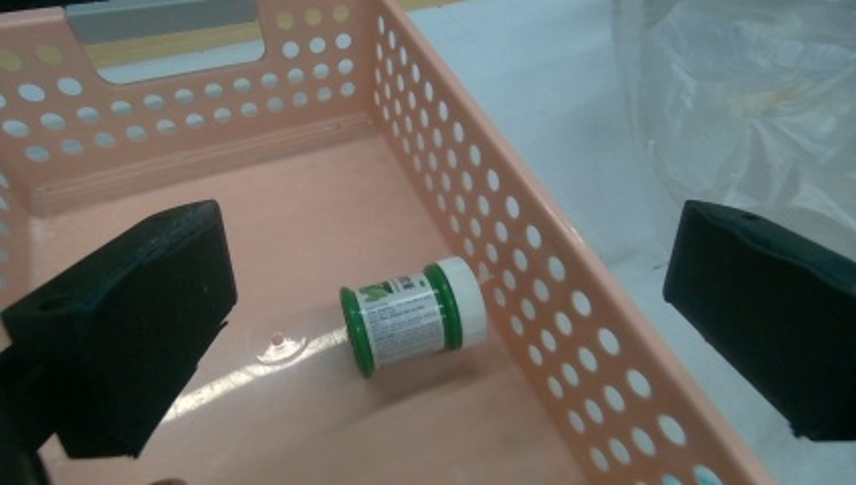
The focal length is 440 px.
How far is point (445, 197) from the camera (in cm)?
22.2
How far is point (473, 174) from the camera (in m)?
0.189
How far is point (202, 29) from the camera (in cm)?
21.5
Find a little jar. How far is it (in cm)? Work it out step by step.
Position in the image: (412, 314)
Endpoints: (347, 335), (481, 297)
Apparent size = √((481 - 347)² + (335 - 297)²) = 139 px
Real size ≈ 5.6 cm
Depth = focal length · real size / apparent size = 440 · 5.6 / 139 = 17.7 cm
